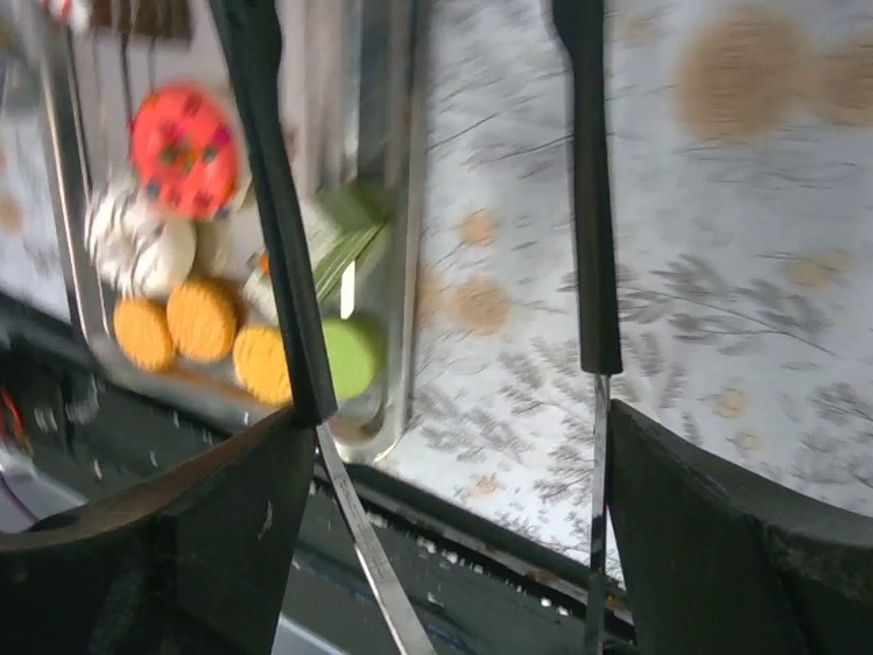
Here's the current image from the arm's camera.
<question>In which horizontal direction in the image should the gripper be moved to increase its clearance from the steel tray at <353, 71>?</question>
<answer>right</answer>
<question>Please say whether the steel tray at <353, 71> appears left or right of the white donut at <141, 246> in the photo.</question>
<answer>right</answer>
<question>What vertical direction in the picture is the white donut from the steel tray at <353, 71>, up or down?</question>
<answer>down</answer>
